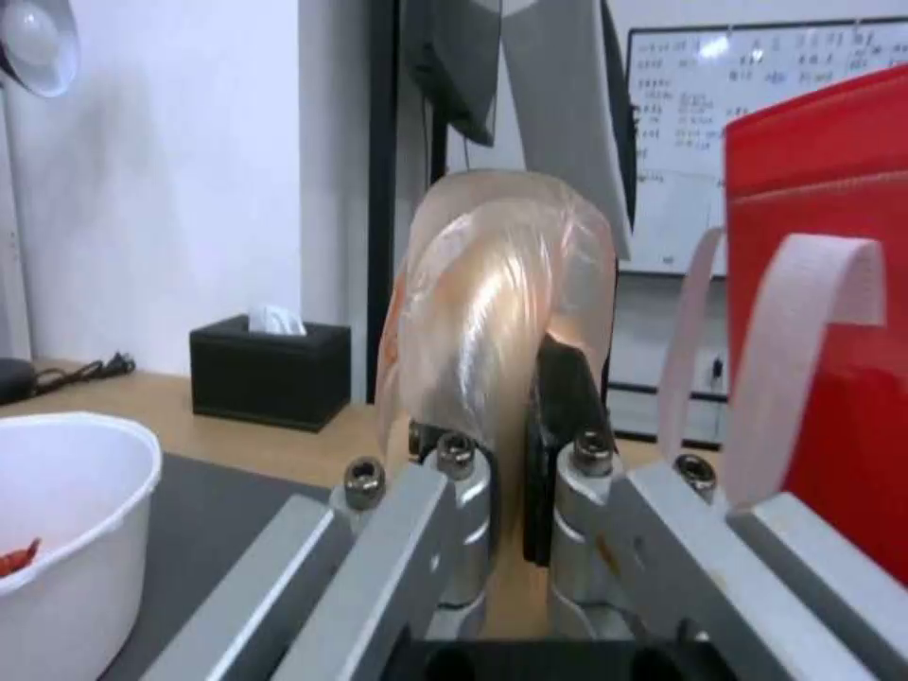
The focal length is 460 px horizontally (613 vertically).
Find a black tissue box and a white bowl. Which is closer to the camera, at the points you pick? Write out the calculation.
Black tissue box: pixel (270, 379), depth ≈ 64.7 cm
White bowl: pixel (80, 474), depth ≈ 38.4 cm
Depths: 38.4 < 64.7
Closer: white bowl
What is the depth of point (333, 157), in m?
0.852
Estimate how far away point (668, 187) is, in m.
2.537
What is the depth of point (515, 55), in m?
1.709
